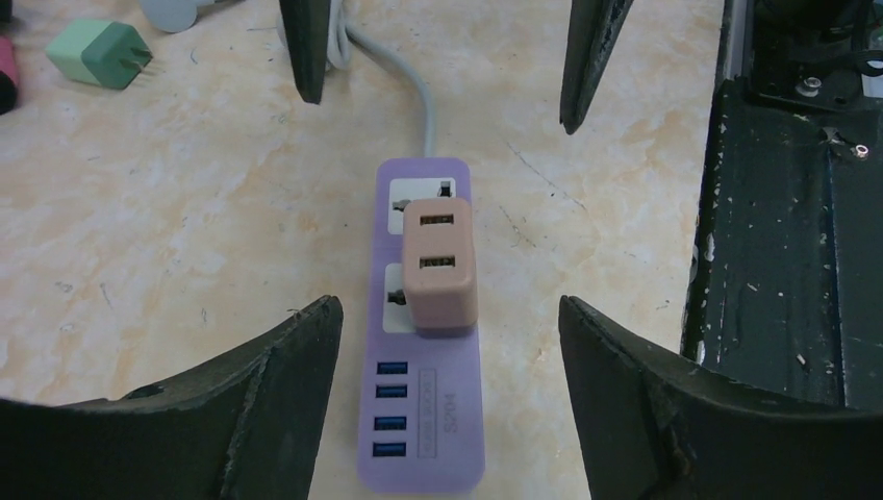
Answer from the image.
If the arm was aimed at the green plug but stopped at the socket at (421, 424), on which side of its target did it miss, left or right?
Right.

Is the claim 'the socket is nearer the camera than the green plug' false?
No.

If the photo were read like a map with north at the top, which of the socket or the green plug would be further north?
The green plug.

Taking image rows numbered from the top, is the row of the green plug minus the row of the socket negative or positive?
Negative.

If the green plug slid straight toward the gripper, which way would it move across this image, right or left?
Right.

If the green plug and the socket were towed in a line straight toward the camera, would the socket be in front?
Yes.

